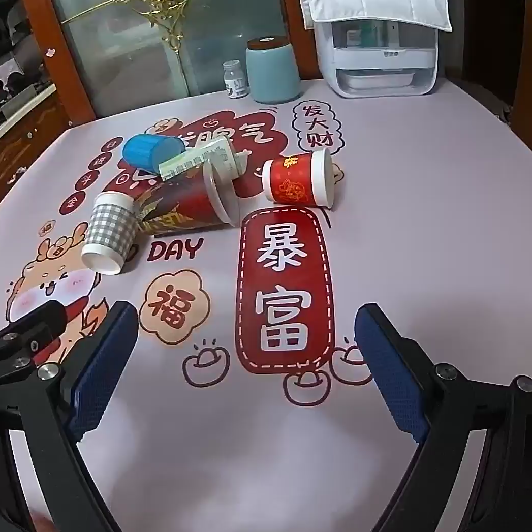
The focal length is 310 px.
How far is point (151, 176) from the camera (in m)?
0.512
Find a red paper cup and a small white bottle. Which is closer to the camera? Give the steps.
Red paper cup: at (295, 179), depth ≈ 35.3 cm
Small white bottle: at (236, 82), depth ≈ 66.8 cm
Compare the depths: 35.3 < 66.8
Closer: red paper cup
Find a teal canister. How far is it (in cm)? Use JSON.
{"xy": [273, 73], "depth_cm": 58.2}
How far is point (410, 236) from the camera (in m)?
0.324
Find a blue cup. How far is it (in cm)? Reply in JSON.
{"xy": [143, 151], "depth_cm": 47.2}
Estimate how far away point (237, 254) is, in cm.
35.3
